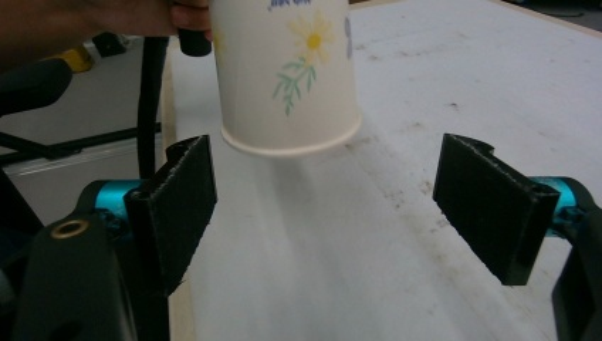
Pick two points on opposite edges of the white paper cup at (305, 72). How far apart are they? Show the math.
True size: about 5.9 cm
Opposite edges: (218, 81), (353, 68)
Size in pixels = sqrt((353 - 218)^2 + (81 - 68)^2) = 136 px
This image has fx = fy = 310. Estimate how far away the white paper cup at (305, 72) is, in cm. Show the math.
Depth = focal length * true size / size in pixels = 310 * 5.9 / 136 = 13.4 cm
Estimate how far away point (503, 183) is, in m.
0.08
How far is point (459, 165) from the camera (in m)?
0.10
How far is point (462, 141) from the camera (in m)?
0.10
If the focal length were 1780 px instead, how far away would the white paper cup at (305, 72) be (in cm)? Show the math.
Depth = focal length * true size / size in pixels = 1780 * 5.9 / 136 = 77.2 cm
